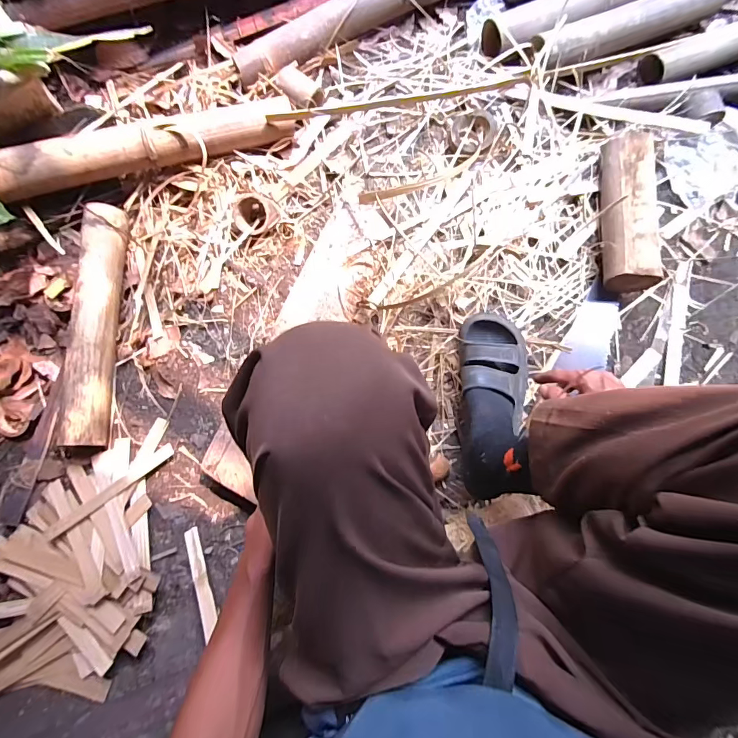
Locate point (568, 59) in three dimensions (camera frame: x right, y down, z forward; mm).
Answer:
(378, -588, 712)

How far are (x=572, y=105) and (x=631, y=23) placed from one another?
0.620 ft

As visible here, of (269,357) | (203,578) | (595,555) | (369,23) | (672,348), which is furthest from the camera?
(369,23)

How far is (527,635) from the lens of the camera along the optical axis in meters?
0.359

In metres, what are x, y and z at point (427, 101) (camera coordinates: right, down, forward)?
(0.118, -0.543, 0.765)

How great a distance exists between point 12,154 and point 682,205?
119.6 cm

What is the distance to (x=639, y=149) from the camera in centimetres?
68.7

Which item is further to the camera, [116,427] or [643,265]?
[116,427]

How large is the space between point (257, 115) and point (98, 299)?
1.468 ft

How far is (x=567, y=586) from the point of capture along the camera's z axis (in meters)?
0.363

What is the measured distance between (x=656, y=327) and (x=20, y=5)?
129.7cm

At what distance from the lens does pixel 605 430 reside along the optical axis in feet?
1.203

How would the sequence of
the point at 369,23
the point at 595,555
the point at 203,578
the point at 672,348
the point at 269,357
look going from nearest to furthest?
1. the point at 269,357
2. the point at 595,555
3. the point at 203,578
4. the point at 672,348
5. the point at 369,23

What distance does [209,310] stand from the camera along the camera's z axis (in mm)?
739

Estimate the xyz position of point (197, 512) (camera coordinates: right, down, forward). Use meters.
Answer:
(-0.292, 0.239, 0.700)

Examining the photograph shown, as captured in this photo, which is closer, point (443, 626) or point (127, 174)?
point (443, 626)

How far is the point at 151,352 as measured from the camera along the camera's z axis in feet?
2.369

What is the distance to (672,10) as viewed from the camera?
73.2 cm

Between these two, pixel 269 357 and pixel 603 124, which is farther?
pixel 603 124

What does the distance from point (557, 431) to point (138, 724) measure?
669 millimetres

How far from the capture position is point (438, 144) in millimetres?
770

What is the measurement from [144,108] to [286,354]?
36.16 inches

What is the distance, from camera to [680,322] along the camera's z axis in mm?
708
